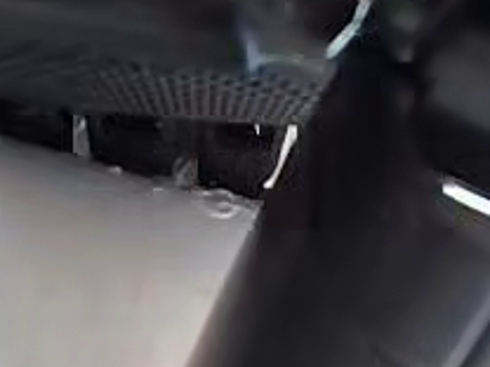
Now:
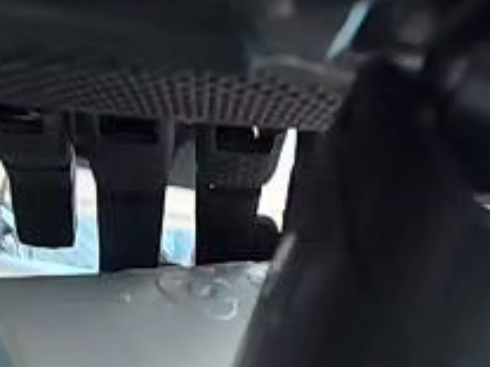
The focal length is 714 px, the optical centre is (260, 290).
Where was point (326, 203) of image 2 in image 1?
on the gripper
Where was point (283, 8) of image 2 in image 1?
on the gripper
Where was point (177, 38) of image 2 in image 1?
on the gripper
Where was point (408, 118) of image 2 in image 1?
on the gripper
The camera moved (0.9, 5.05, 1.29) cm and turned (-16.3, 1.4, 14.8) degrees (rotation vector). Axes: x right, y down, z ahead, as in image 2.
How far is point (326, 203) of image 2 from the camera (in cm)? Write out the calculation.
In image 1: it moves with the camera, so can't triangulate
Estimated depth ≈ 5.8 cm
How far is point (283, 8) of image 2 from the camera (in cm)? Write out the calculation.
In image 1: it moves with the camera, so can't triangulate
Estimated depth ≈ 5.1 cm
